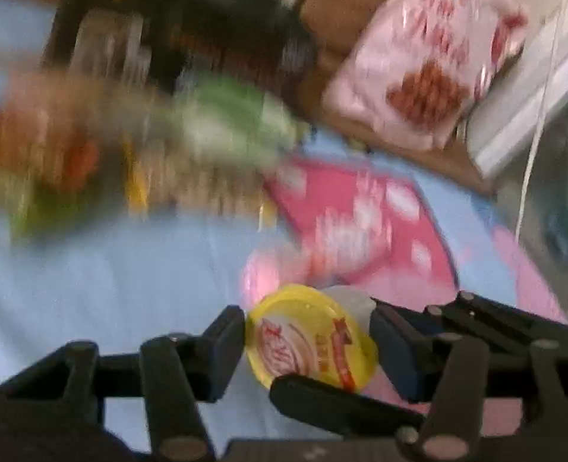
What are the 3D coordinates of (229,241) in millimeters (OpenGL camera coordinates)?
(-31, -6, -248)

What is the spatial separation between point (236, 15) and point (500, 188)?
580 mm

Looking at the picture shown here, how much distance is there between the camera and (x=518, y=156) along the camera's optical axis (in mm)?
660

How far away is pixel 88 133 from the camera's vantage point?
20.1cm

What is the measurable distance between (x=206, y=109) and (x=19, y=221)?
12.4 cm

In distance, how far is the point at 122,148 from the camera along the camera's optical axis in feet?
0.729

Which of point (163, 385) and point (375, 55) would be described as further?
point (375, 55)

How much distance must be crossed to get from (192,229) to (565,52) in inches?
25.95

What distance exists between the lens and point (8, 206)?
6.66 inches

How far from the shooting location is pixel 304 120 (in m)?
0.409

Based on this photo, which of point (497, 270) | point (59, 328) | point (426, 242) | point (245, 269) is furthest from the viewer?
point (497, 270)

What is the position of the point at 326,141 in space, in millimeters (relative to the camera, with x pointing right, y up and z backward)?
(39, 82, -400)

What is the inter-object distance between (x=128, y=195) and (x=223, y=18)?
0.485ft

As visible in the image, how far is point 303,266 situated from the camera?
9.15 inches

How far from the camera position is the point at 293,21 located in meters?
0.363

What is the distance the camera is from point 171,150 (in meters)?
0.238

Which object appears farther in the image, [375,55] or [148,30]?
[375,55]

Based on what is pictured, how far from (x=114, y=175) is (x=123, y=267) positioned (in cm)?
5.3

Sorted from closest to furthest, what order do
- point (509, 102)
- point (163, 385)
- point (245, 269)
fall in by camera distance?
point (163, 385)
point (245, 269)
point (509, 102)

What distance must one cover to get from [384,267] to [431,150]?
28.3 centimetres

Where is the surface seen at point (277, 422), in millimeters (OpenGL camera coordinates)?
(-4, -86, -187)

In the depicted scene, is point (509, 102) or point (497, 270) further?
point (509, 102)

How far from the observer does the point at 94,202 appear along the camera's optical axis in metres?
0.210
